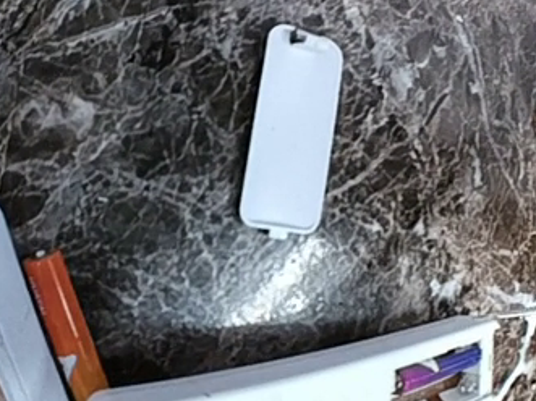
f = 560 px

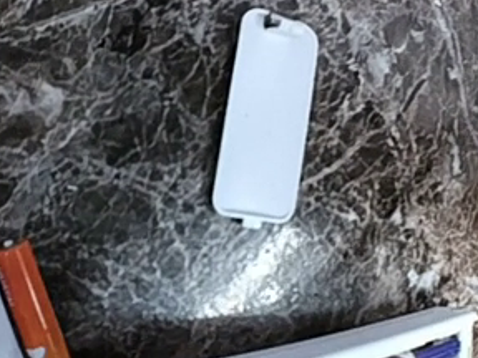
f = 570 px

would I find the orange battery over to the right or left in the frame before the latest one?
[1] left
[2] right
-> [1]
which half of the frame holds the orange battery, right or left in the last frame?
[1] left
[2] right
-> [1]
